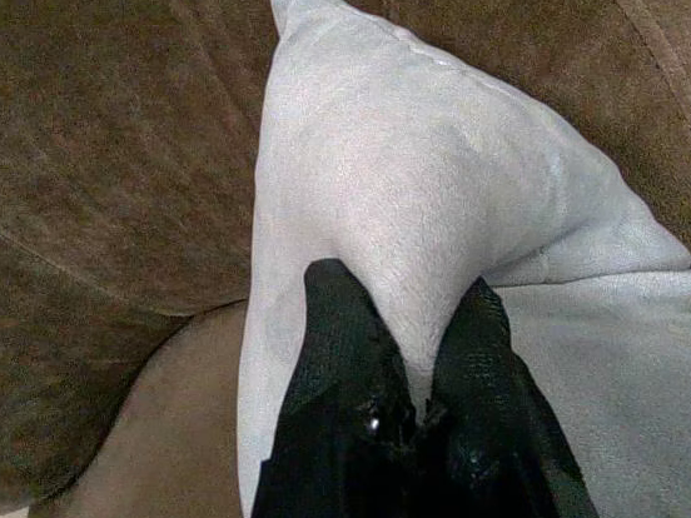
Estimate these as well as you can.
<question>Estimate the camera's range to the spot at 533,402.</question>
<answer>Approximately 6.3 cm.</answer>
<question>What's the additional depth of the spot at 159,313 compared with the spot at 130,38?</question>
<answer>Approximately 20.4 cm.</answer>
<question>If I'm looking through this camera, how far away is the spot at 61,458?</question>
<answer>Approximately 58.5 cm.</answer>
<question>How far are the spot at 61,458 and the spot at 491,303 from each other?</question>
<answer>Approximately 65.3 cm.</answer>
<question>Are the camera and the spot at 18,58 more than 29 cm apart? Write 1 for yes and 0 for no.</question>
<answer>1</answer>
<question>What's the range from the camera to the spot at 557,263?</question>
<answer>Approximately 13.8 cm.</answer>
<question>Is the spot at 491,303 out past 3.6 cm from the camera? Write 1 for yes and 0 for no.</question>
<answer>1</answer>
